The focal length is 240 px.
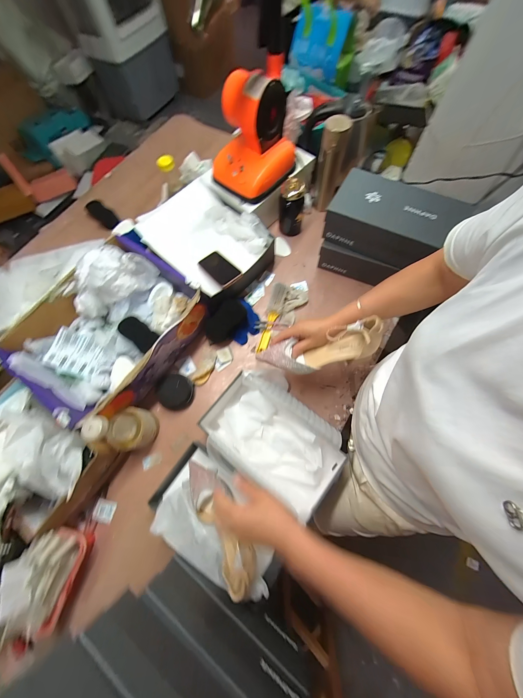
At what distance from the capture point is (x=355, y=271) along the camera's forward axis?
2.258 feet

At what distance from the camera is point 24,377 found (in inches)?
20.24

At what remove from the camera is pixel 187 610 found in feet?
1.205

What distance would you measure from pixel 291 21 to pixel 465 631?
190.3 cm

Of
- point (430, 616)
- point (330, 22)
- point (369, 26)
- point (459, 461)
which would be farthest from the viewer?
point (369, 26)

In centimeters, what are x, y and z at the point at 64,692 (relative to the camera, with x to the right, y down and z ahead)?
(-18.4, 31.9, 22.6)

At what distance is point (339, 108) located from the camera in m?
0.653

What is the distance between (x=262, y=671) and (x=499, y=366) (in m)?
0.538

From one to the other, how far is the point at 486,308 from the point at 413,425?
14.7 cm

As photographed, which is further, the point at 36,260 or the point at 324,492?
the point at 36,260

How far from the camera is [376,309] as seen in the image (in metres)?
0.454

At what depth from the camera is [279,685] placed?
1.202ft

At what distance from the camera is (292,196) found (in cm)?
65.7

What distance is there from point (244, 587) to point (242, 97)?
99.0 cm

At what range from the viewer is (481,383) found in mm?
216

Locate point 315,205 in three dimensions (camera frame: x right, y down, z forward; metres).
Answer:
(0.183, -0.487, 0.810)

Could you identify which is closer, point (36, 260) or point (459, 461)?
point (459, 461)

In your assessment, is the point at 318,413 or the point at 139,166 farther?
the point at 139,166

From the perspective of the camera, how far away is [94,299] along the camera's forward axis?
60.8 centimetres

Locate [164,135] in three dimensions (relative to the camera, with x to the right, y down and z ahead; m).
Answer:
(-0.388, -0.847, 0.948)

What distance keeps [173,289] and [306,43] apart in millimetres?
954

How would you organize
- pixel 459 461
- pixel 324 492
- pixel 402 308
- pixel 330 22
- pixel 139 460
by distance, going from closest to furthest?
pixel 459 461 → pixel 402 308 → pixel 324 492 → pixel 139 460 → pixel 330 22

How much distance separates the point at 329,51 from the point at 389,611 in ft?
4.429
